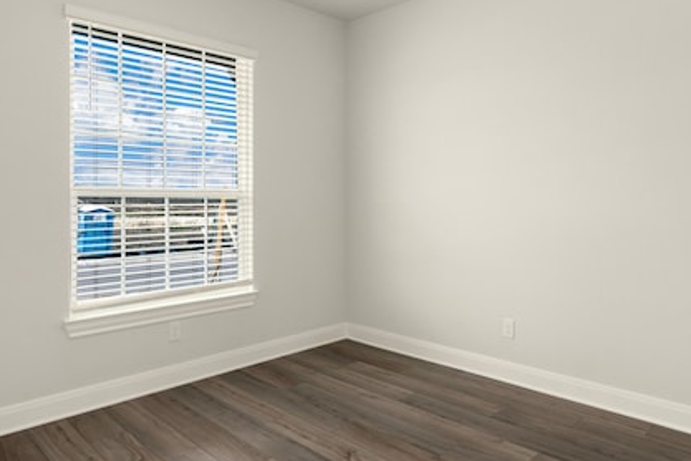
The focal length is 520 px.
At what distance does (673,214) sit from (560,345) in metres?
1.03

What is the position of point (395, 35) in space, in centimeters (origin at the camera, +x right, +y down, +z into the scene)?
(40, -157, 403)

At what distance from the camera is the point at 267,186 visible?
156 inches

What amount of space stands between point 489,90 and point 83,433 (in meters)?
3.14

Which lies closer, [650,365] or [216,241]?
[650,365]

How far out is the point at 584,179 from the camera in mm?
2983

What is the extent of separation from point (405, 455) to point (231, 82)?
8.85 feet

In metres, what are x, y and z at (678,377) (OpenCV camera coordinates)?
(1.77, 0.77, 2.68)

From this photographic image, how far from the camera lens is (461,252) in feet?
12.1

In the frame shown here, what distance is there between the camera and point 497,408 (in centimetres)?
301

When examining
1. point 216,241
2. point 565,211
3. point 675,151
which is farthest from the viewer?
point 216,241

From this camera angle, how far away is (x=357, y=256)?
447 centimetres

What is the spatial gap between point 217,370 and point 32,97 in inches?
81.2

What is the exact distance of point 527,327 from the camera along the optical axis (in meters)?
3.31

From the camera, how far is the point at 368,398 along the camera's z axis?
3.23m

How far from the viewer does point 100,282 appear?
322cm

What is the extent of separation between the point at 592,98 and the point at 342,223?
2.30 m

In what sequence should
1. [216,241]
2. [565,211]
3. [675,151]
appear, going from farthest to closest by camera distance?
[216,241] → [565,211] → [675,151]

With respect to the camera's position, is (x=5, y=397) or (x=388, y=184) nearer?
(x=5, y=397)

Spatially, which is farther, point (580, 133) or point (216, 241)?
point (216, 241)

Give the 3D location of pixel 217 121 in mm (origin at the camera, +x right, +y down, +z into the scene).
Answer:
(-894, -774, 3674)

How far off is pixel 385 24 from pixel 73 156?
2.50 metres

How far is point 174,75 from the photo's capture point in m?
3.43
